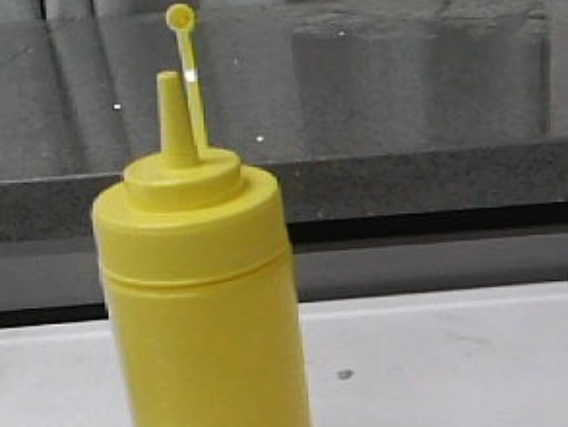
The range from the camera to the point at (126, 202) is 31cm.
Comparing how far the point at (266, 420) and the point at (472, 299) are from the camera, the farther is the point at (472, 299).
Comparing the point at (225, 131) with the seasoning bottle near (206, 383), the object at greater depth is the point at (225, 131).
